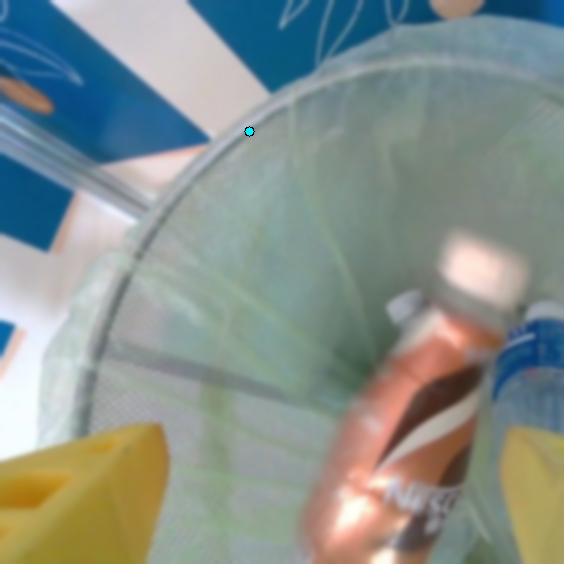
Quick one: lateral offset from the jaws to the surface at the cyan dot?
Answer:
Left 44 millimetres
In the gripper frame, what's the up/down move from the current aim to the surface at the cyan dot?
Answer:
Up 35 millimetres
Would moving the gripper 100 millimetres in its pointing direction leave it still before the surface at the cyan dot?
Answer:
Yes
